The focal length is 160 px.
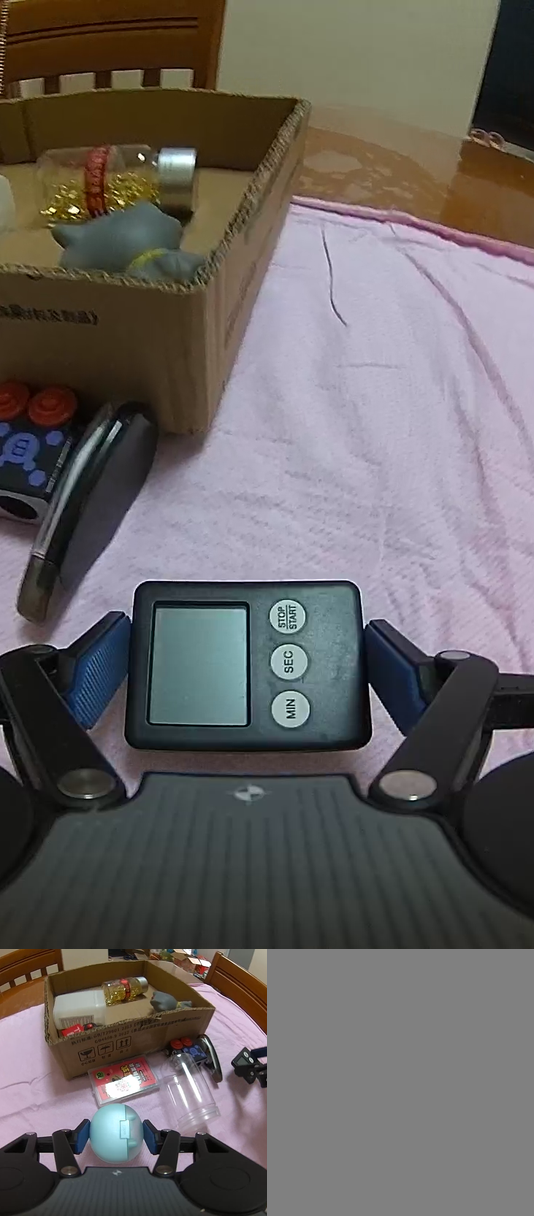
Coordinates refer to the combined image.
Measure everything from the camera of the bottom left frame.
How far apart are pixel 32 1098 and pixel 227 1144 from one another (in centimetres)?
28.2

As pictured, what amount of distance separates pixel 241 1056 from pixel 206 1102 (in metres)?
0.13

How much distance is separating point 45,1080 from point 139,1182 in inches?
8.20

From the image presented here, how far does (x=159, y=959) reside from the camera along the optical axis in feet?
8.72

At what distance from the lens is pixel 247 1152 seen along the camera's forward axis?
0.18 meters

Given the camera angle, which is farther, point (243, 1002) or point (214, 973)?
point (214, 973)

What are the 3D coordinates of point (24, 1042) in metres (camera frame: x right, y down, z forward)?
(-0.201, -0.077, 0.245)

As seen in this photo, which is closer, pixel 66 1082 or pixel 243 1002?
pixel 66 1082

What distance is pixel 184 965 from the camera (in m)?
2.37

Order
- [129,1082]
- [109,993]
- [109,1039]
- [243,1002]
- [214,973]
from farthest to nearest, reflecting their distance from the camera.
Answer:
[214,973], [243,1002], [109,993], [129,1082], [109,1039]

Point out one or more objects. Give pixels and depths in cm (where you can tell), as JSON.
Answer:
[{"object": "white container", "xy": [79, 1006], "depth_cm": 21.3}, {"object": "clear plastic jar", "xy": [190, 1090]}, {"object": "grey figurine", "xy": [168, 1000], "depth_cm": 24.5}, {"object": "light blue egg-shaped case", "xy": [112, 1131], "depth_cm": 13.0}, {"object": "table", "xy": [17, 998], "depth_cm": 33.6}, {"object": "blue-black cube toy", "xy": [188, 1049], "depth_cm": 23.3}]

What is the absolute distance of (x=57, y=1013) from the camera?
0.20 meters

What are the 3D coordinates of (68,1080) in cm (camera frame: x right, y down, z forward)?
(-9.2, -0.3, 21.4)

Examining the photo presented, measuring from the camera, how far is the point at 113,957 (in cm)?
270.2

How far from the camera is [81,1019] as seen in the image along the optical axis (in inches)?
8.49

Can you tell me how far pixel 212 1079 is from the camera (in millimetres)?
241

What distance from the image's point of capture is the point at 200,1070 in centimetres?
24.8

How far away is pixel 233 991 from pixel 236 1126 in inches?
21.30
